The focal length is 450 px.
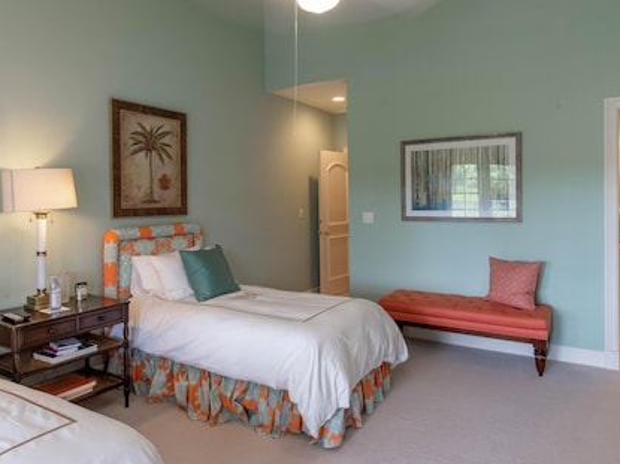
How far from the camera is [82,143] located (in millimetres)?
3492

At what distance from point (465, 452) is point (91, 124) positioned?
3.49 m

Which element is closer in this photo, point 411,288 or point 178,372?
point 178,372

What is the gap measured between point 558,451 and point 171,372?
2459 millimetres

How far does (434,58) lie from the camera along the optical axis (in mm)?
4206

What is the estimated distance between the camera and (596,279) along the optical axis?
11.9ft

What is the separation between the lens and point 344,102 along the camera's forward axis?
591 cm

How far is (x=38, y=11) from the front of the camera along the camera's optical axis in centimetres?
317

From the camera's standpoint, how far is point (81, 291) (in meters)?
3.16

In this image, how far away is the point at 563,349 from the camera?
3.83 m

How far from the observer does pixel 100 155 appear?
142 inches

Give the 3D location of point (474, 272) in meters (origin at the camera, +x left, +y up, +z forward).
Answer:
(-1.55, -0.37, 4.16)

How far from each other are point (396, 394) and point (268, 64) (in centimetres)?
387

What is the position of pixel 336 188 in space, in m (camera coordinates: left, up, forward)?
(-0.38, 0.61, 6.19)

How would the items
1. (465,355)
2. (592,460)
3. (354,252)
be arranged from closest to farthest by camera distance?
(592,460), (465,355), (354,252)

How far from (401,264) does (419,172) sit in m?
0.97

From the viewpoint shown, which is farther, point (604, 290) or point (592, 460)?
point (604, 290)

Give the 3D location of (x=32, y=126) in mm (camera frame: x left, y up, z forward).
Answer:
(1976, 761, 3185)

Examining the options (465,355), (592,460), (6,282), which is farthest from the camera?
(465,355)

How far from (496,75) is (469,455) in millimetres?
3101

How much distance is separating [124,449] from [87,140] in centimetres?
273

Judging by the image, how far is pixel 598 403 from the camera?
3063mm
